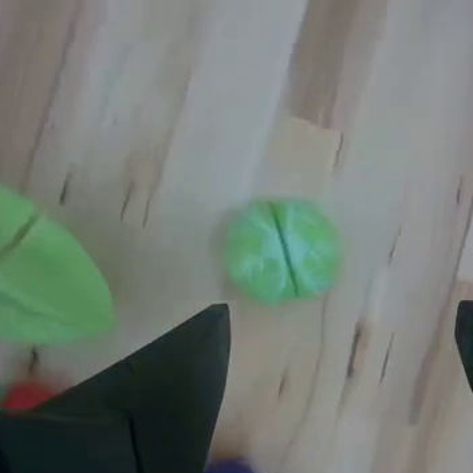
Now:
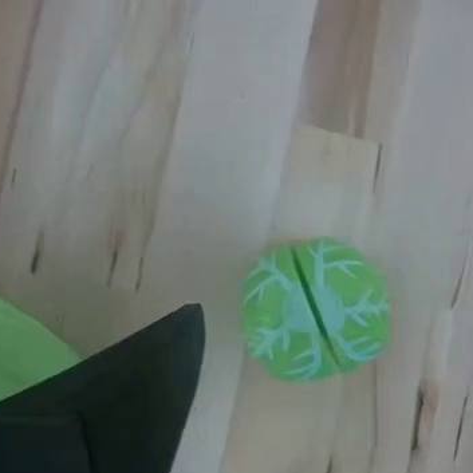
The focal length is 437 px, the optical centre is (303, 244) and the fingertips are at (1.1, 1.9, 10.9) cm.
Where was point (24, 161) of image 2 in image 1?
[62, 115]
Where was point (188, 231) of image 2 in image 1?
[187, 185]
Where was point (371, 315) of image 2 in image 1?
[325, 257]
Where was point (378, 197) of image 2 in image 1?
[338, 173]
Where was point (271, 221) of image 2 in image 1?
[253, 184]
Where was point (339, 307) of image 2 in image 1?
[302, 247]
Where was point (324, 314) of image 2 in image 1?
[291, 250]
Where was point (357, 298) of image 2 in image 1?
[315, 241]
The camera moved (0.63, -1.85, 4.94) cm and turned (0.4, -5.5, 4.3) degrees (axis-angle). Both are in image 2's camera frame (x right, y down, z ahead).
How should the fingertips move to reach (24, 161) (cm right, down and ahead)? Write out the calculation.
Same point in image 1: (62, 115)
Lens distortion: small
Without the rotation = (62, 115) rotated by (-0.4, 5.5, -4.3) degrees = (106, 140)
Disparity in x = 106 − 24 = 82 px
Pixels from centre = 106 − 303 = -197 px
Depth = (focal length × move right − pixels from centre × move ahead) ÷ disparity = (437 × 0.63 − (-197) × 4.94) ÷ 82 = (275.31 − (-973.18)) ÷ 82 = 1248.49 ÷ 82 = 15.2 cm
Right of the camera = (x − centre x) × depth ÷ focal length = (24 − 303) × 15.2 ÷ 437 = -9.7 cm
Down from the camera = (y − centre y) × depth ÷ focal length = (161 − 244) × 15.2 ÷ 437 = -2.9 cm
From the fingertips = (right, down, depth) − fingertips = (-9.7, -2.9, 15.2) − (1.1, 1.9, 10.9) = (-10.8, -4.8, 4.3) cm
Would the fingertips close on that exact spot? no
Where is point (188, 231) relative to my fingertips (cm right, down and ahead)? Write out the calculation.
Same point in image 1: (187, 185)
Lens distortion: small
Without the rotation = (187, 185) rotated by (-0.4, 5.5, -4.3) degrees = (227, 196)
Disparity in x = 227 − 188 = 39 px
Pixels from centre = 227 − 303 = -76 px
Depth = (focal length × move right − pixels from centre × move ahead) ÷ disparity = (437 × 0.63 − (-76) × 4.94) ÷ 39 = (275.31 − (-375.44)) ÷ 39 = 650.75 ÷ 39 = 16.7 cm
Right of the camera = (x − centre x) × depth ÷ focal length = (188 − 303) × 16.7 ÷ 437 = -4.4 cm
Down from the camera = (y − centre y) × depth ÷ focal length = (231 − 244) × 16.7 ÷ 437 = -0.5 cm
From the fingertips = (right, down, depth) − fingertips = (-4.4, -0.5, 16.7) − (1.1, 1.9, 10.9) = (-5.5, -2.4, 5.8) cm
Would the fingertips close on that exact spot? no
